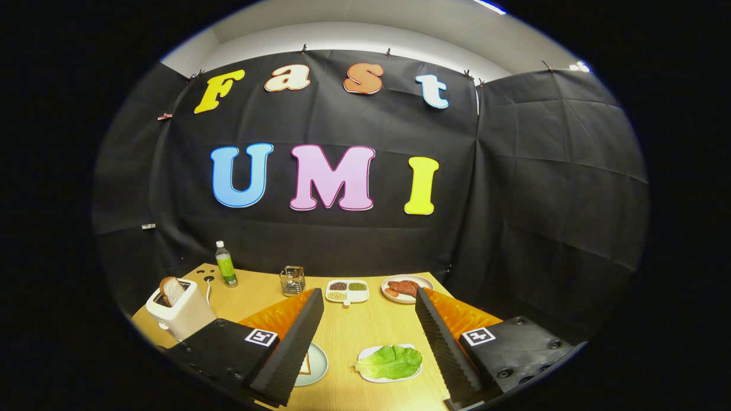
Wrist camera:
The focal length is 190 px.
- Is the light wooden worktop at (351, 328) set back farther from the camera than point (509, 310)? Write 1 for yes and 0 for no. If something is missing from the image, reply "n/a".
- 0
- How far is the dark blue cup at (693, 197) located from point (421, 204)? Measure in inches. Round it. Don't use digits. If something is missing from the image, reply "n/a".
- n/a
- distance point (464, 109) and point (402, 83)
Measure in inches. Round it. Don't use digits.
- Sixteen inches.
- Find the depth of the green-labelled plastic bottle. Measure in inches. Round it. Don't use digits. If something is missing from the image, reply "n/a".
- Twenty-two inches.
